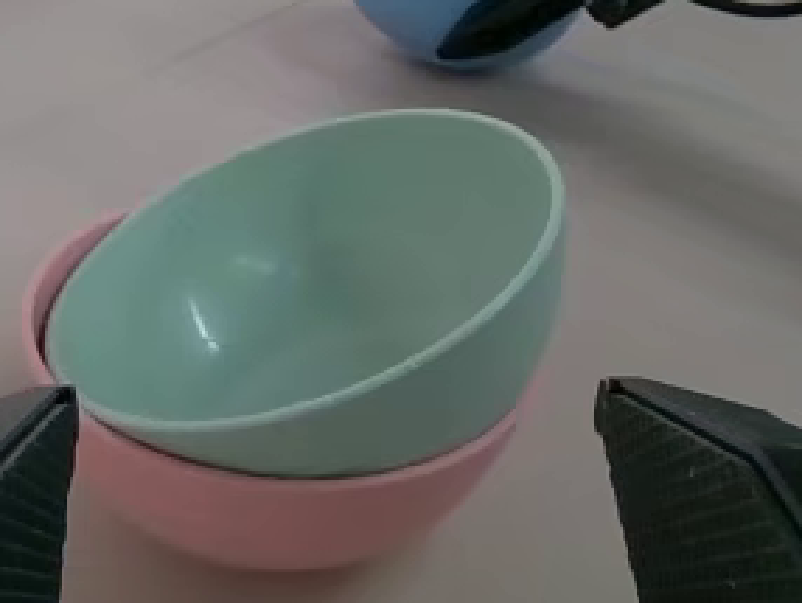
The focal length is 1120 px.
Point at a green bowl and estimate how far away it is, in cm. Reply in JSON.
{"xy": [332, 307], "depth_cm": 31.9}
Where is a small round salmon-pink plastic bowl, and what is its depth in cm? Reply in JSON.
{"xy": [256, 523], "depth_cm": 23.2}
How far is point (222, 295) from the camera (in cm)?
31.6
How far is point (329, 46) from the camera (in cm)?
58.7
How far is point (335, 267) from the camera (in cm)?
31.9
